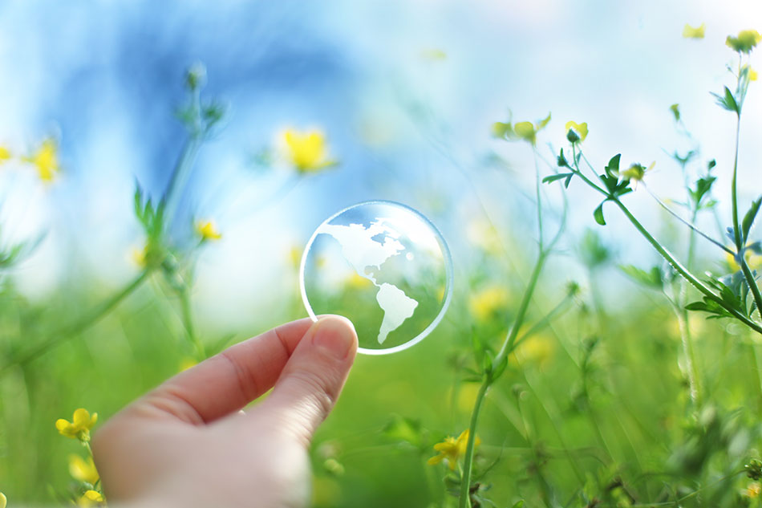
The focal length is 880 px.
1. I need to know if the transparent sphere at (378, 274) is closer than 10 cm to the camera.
no
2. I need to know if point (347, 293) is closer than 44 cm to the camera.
yes
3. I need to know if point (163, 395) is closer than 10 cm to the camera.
no
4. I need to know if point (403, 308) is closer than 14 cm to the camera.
no
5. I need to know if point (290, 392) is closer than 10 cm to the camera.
no
